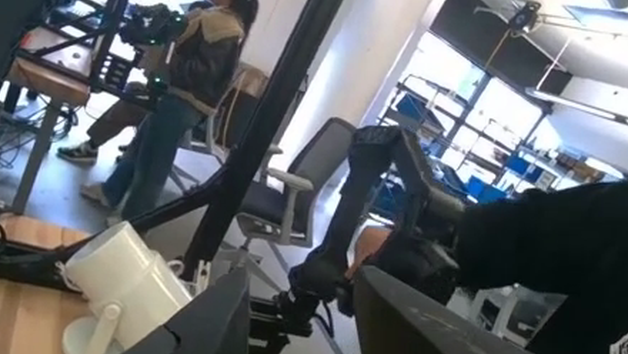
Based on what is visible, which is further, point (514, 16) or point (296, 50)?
point (514, 16)

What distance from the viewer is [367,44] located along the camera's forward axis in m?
4.59

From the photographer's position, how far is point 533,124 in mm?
5434

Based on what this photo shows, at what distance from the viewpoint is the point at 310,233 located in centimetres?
255.3

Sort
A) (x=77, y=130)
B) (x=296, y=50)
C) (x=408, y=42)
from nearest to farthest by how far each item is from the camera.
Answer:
(x=296, y=50)
(x=77, y=130)
(x=408, y=42)

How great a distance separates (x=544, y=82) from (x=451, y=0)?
1412 mm

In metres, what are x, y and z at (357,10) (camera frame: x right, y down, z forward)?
(0.394, -1.573, 4.547)

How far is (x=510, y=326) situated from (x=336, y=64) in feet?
9.40

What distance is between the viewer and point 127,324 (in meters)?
0.51

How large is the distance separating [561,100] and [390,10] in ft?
7.71

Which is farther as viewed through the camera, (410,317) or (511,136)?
(511,136)

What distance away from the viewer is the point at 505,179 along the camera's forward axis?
5.41 meters

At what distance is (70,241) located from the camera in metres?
0.74

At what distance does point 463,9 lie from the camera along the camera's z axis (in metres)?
5.14

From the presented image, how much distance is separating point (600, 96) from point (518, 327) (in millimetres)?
3560

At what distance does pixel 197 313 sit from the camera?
0.08 m

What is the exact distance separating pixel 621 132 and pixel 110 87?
4965 mm

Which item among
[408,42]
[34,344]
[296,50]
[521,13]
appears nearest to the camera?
[34,344]

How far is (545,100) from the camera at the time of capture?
5481 millimetres

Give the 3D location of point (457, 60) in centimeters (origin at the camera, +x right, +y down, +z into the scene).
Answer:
(147.1, -120.4, 506.9)

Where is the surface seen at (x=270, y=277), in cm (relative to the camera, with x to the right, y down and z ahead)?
(-28.6, 64.7, 293.4)

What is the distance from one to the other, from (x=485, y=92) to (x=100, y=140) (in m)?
4.00

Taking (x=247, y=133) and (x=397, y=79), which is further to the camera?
(x=397, y=79)
